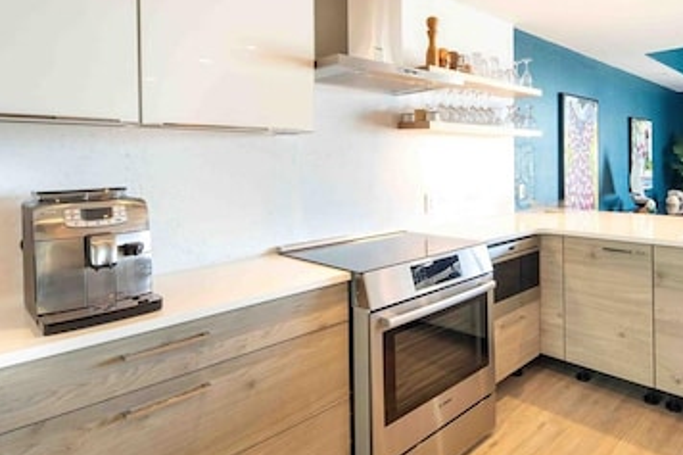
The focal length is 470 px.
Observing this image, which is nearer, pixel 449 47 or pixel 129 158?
pixel 129 158

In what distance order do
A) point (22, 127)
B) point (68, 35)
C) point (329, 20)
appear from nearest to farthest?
point (68, 35)
point (22, 127)
point (329, 20)

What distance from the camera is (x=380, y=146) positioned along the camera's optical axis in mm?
2608

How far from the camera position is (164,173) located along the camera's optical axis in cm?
200

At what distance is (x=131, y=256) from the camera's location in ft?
4.92

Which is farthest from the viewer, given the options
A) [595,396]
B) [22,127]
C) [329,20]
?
[595,396]

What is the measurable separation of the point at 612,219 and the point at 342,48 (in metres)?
2.07

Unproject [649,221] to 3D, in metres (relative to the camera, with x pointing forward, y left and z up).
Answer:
(2.65, -1.96, 0.02)

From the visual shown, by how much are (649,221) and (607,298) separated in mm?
710

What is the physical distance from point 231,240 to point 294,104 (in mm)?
661

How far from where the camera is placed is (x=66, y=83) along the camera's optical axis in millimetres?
1457

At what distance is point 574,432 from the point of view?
221 cm

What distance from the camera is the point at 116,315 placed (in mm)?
1472

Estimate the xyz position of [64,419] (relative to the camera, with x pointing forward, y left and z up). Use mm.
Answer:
(1384, 632, -442)

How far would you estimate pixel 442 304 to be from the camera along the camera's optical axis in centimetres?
194

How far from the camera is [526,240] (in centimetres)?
259

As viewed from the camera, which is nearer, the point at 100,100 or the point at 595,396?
the point at 100,100

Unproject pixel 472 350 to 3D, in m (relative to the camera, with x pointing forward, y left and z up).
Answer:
(2.15, -0.62, -0.55)

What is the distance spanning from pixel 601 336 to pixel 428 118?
1.55 m

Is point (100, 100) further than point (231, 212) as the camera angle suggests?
No

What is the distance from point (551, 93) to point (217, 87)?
302cm

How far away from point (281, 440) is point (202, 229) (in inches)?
34.1

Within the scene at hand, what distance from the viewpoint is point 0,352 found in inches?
51.0
